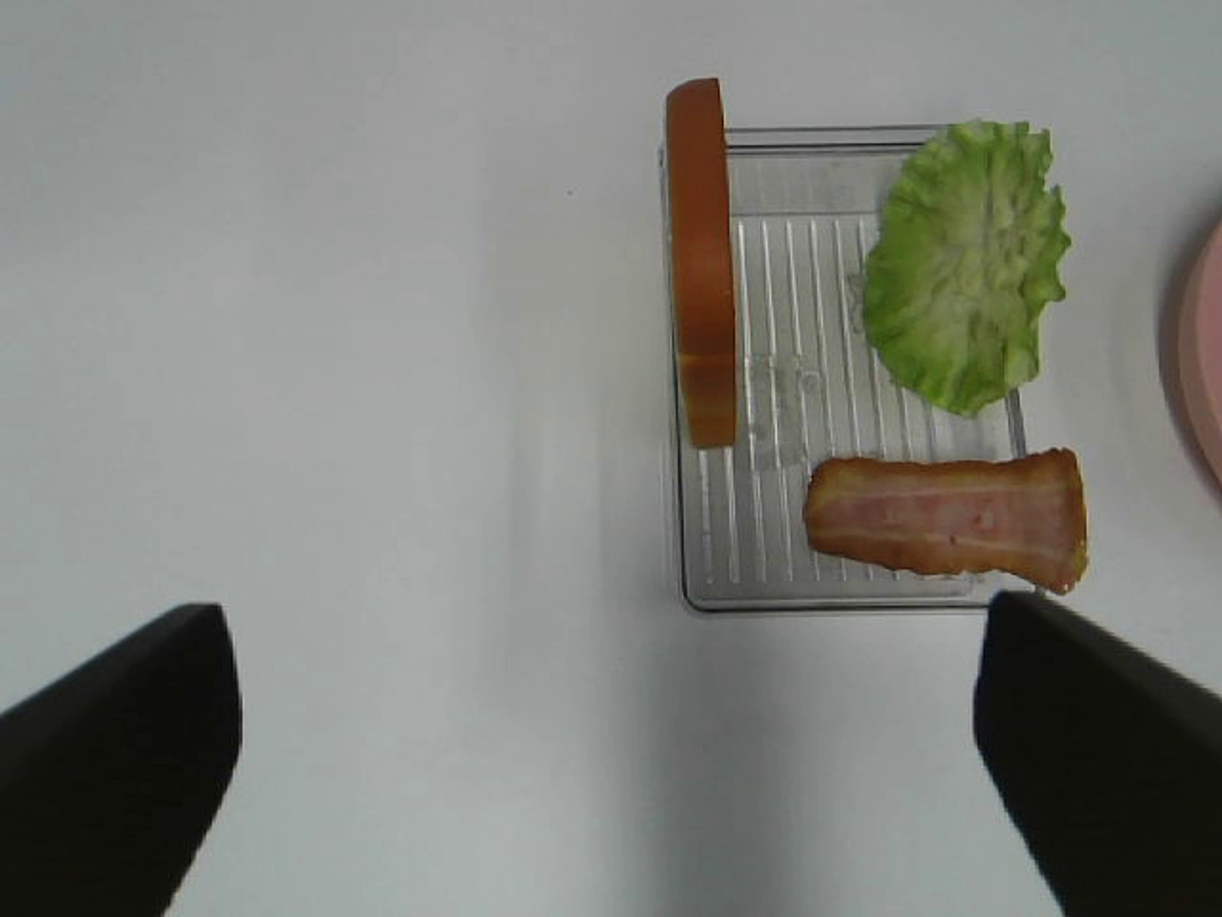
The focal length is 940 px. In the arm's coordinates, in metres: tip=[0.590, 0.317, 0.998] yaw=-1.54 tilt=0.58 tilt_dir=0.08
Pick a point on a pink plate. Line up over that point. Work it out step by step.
Pink plate: pixel (1203, 304)
Spot straight below the gripper: (611, 639)
Error right in the picture ≈ 0.248 m
Error up in the picture ≈ 0.141 m
Picture right, in the arm's axes = (cos(yaw), sin(yaw)) = (cos(-1.54), sin(-1.54)) = (0.031, -1.000)
Picture up, in the arm's axes = (-sin(yaw), cos(yaw)) = (1.000, 0.031)
Move = error right × picture right + error up × picture up = 0.248 × (0.031, -1.000) + 0.141 × (1.000, 0.031) = (0.149, -0.244) m
Target = tip + move = (0.590, 0.317) + (0.149, -0.244) = (0.739, 0.073) m
Length of the move = √(0.149² + (-0.244)²) = 0.286 m
Lined up to begin with (within 0.02 m)? 0.286 ≥ 0.02, so no
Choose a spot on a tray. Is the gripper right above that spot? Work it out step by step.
Tray: pixel (808, 190)
Spot straight below the gripper: (611, 639)
Error right in the picture ≈ 0.086 m
Error up in the picture ≈ 0.195 m
Picture right, in the arm's axes = (cos(yaw), sin(yaw)) = (cos(-1.54), sin(-1.54)) = (0.031, -1.000)
Picture up, in the arm's axes = (-sin(yaw), cos(yaw)) = (1.000, 0.031)
Move = error right × picture right + error up × picture up = 0.086 × (0.031, -1.000) + 0.195 × (1.000, 0.031) = (0.198, -0.080) m
Target = tip + move = (0.590, 0.317) + (0.198, -0.080) = (0.788, 0.237) m
Length of the move = √(0.198² + (-0.080)²) = 0.214 m
Lined up (within 0.02 m)? 0.214 ≥ 0.02, so no
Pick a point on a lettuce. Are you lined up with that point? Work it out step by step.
Lettuce: pixel (961, 266)
Spot straight below the gripper: (611, 639)
Error right in the picture ≈ 0.143 m
Error up in the picture ≈ 0.152 m
Picture right, in the arm's axes = (cos(yaw), sin(yaw)) = (cos(-1.54), sin(-1.54)) = (0.031, -1.000)
Picture up, in the arm's axes = (-sin(yaw), cos(yaw)) = (1.000, 0.031)
Move = error right × picture right + error up × picture up = 0.143 × (0.031, -1.000) + 0.152 × (1.000, 0.031) = (0.156, -0.138) m
Target = tip + move = (0.590, 0.317) + (0.156, -0.138) = (0.746, 0.179) m
Length of the move = √(0.156² + (-0.138)²) = 0.208 m
Lined up (within 0.02 m)? 0.208 ≥ 0.02, so no
